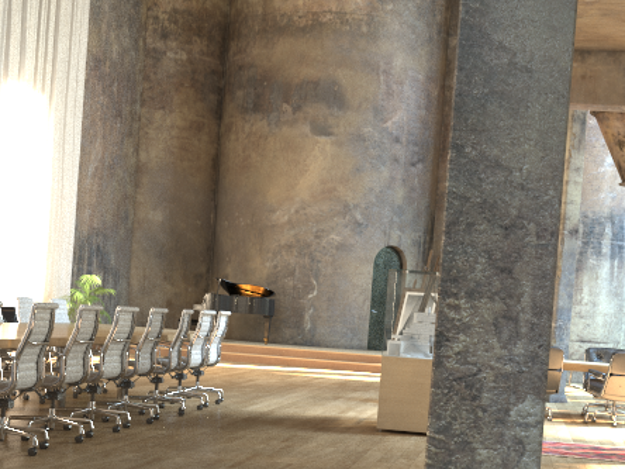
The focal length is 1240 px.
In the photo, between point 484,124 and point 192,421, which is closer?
point 484,124

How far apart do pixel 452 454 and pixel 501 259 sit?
78 cm

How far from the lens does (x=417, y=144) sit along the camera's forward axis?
27212 millimetres

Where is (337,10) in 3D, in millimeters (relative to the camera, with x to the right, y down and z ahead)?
(519, -4671, 26651)

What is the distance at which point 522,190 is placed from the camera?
4.80 metres

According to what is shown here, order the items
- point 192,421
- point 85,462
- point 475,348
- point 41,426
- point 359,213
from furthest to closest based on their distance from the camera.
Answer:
point 359,213 → point 192,421 → point 41,426 → point 85,462 → point 475,348

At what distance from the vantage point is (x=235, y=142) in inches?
1088

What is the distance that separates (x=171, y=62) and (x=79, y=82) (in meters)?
4.79

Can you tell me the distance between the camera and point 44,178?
2176 cm

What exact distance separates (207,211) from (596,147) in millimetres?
8758

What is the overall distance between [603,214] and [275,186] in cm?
689

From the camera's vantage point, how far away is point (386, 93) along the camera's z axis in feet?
87.8

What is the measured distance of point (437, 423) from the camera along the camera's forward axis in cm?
479

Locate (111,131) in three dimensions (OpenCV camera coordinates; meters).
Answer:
(-4.10, -2.07, 25.62)

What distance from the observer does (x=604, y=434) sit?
13141mm

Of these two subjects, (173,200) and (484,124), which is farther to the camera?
(173,200)

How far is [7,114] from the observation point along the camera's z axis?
20141mm

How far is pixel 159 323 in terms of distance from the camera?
36.5 feet

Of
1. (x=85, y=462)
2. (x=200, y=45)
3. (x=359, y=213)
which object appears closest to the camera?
(x=85, y=462)

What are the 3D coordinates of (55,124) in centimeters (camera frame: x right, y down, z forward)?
(-454, -192, 2216)

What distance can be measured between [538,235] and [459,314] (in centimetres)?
43

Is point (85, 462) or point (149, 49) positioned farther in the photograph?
point (149, 49)

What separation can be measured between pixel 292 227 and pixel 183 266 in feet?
9.68
